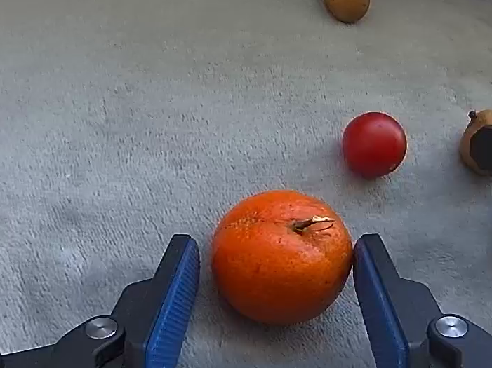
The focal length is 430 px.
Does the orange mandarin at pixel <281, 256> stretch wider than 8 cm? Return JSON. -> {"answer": false}
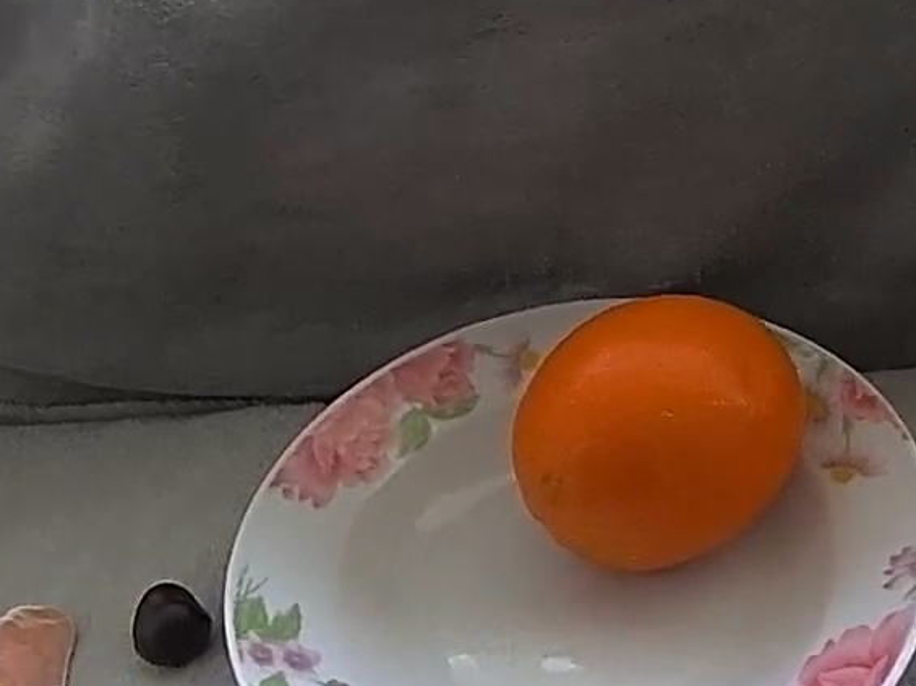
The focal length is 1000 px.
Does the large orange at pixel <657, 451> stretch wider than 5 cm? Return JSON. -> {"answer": true}
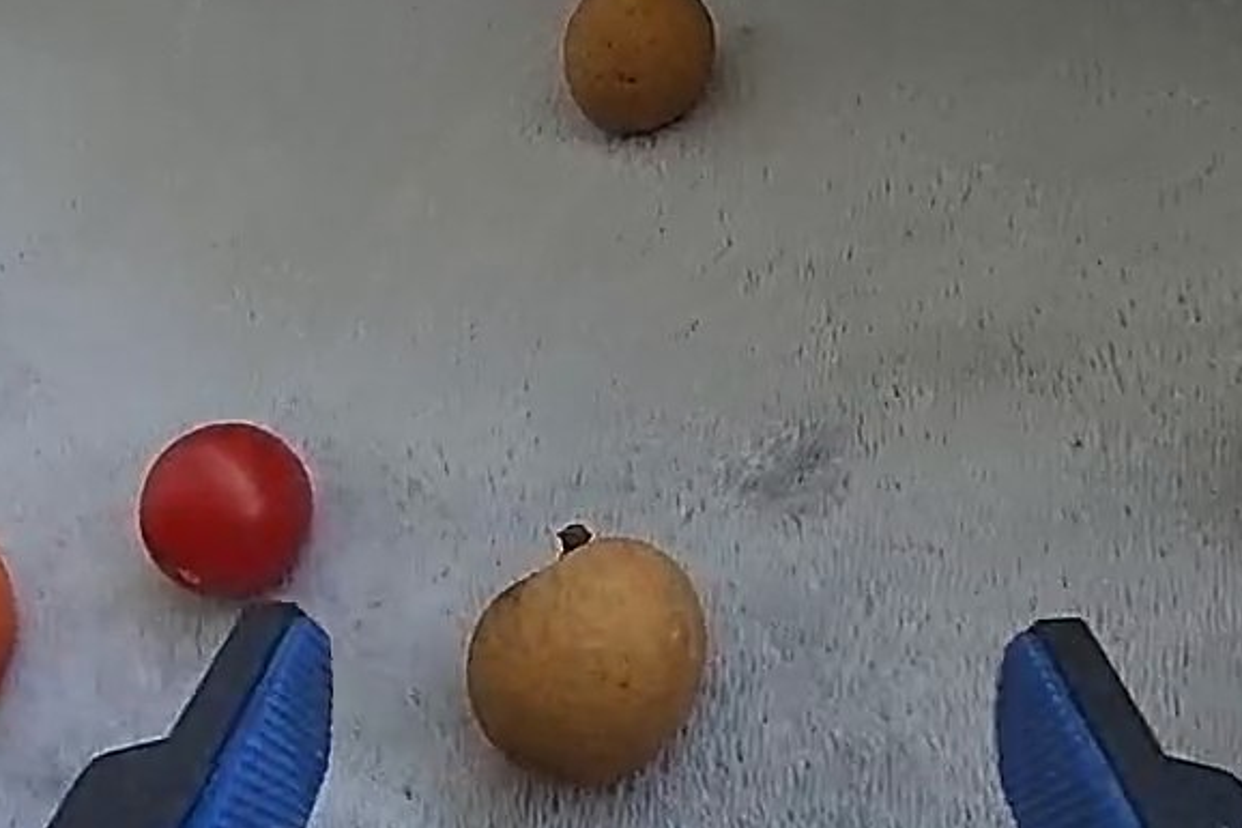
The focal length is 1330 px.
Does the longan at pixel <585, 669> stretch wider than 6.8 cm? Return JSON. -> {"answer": false}
